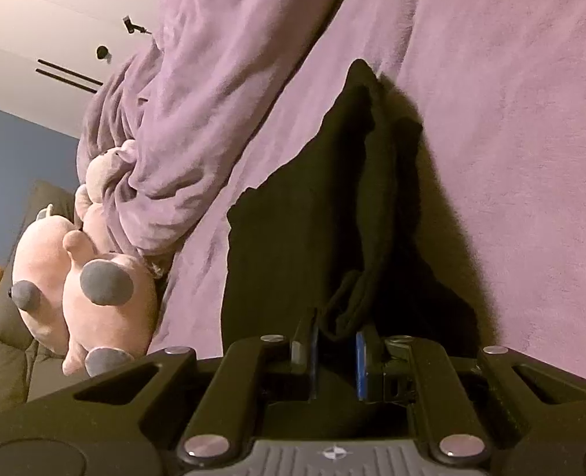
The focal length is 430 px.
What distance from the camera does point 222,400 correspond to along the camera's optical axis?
0.072 m

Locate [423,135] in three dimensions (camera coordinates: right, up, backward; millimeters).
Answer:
(80, 63, -251)

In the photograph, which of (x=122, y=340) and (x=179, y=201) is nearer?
(x=179, y=201)

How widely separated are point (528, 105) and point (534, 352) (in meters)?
0.116

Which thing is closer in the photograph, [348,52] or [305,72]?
[348,52]

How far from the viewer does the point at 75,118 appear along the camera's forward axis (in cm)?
239.9

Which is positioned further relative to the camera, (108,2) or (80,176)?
(108,2)

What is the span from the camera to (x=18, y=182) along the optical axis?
2129 mm

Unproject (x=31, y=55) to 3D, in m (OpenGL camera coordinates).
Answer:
(-1.563, 1.026, -2.019)

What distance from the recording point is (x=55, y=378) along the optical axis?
135.8 cm

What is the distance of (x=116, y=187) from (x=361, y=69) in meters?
0.759

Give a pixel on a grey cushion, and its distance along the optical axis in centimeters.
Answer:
(5, 347), 137.4 centimeters

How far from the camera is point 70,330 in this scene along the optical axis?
2.904 feet

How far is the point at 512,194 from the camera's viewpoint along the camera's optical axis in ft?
0.577

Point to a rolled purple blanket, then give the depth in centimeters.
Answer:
(225, 58), 55.4 centimeters

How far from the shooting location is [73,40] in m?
2.004

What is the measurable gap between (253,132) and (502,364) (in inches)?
21.55

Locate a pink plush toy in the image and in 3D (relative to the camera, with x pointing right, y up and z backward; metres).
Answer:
(86, 284), at (-0.400, -0.092, -0.765)

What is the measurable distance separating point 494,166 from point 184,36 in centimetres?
58.3

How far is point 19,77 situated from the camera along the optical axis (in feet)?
6.915
